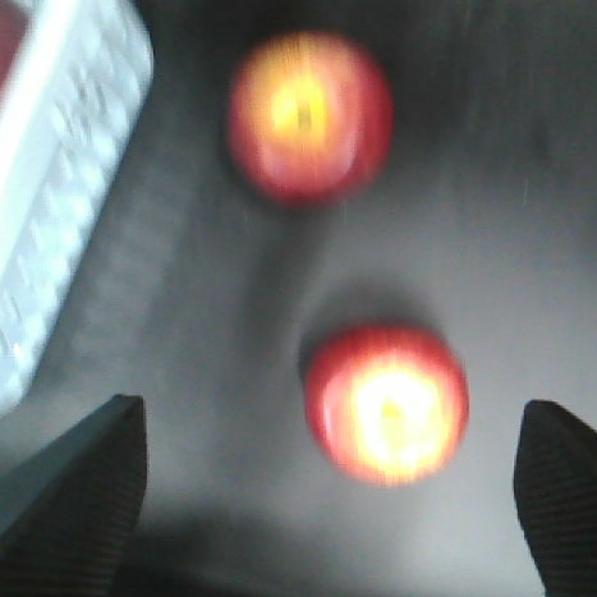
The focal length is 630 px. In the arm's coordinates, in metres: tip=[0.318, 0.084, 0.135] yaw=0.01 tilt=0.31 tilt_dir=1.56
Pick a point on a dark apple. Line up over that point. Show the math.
Dark apple: pixel (310, 96)
Where the gripper would land: (329, 315)
Error right in the picture: about -0.011 m
Error up in the picture: about 0.103 m
Picture right, in the arm's axes = (cos(yaw), sin(yaw)) = (cos(0.01), sin(0.01)) = (1.000, 0.010)
Picture up, in the arm's axes = (-sin(yaw), cos(yaw)) = (-0.010, 1.000)
Move = error right * picture right + error up * picture up = -0.011 * (1.000, 0.010) + 0.103 * (-0.010, 1.000) = (-0.012, 0.103) m
Target = tip + move = (0.318, 0.084) + (-0.012, 0.103) = (0.306, 0.187) m
Length of the move = sqrt((-0.012)^2 + 0.103^2) = 0.104 m
Already lined up (within 0.02 m)? 0.104 >= 0.02, so no
